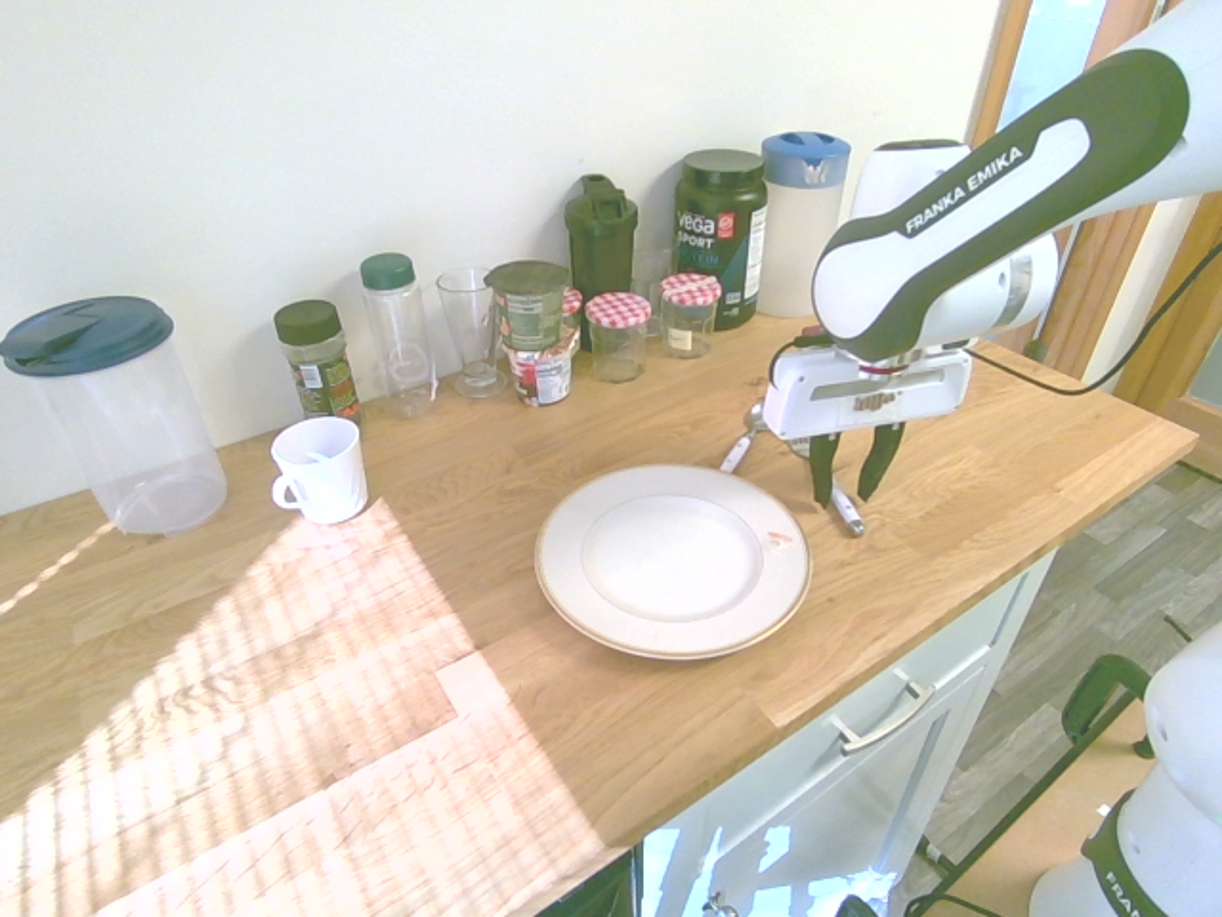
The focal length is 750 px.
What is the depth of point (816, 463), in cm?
73.3
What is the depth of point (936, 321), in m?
0.499
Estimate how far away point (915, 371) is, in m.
0.687
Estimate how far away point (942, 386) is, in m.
0.702
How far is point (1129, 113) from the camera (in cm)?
35.1
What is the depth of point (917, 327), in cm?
49.3
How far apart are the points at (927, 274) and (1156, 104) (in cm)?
13.7
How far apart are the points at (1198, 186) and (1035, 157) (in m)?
0.075
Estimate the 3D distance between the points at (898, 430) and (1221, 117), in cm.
41.0
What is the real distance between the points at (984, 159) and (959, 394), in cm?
33.7
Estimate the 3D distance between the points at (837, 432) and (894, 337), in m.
0.221
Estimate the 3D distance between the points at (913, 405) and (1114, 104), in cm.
37.3
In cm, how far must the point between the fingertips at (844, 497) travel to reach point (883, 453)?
6.3
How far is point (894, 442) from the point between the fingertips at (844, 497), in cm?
7.8
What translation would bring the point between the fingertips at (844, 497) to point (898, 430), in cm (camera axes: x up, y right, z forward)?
6.8, 3.8, -4.6
